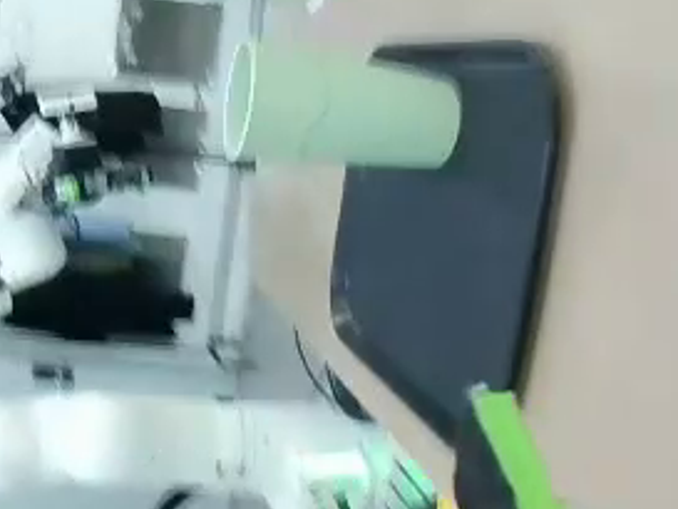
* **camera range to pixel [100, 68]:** 414.6 centimetres
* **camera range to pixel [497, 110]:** 58.9 centimetres
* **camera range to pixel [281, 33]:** 116.6 centimetres
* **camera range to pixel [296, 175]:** 104.4 centimetres
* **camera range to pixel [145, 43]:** 418.7 centimetres
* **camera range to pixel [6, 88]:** 400.1 centimetres
